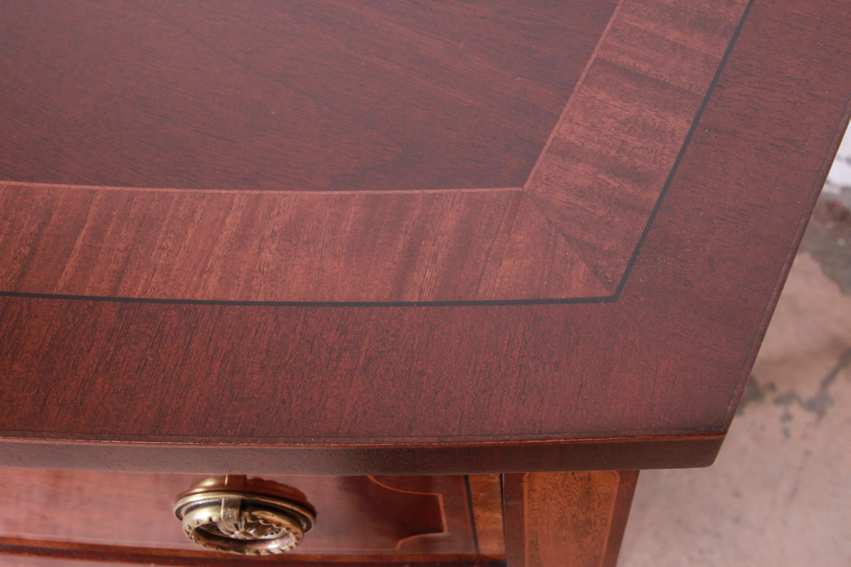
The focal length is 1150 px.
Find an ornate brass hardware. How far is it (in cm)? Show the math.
Pixel: (243, 517)
Edge pixels: (174, 507), (310, 527)
Size in pixels = √((310 − 174)² + (527 − 507)²) = 137 px
Real size ≈ 5.2 cm
Distance from the camera = focal length × real size / size in pixels = 1150 × 5.2 / 137 = 43.6 cm
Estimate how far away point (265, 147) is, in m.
0.413
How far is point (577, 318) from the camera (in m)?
0.374
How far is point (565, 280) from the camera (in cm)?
38.0
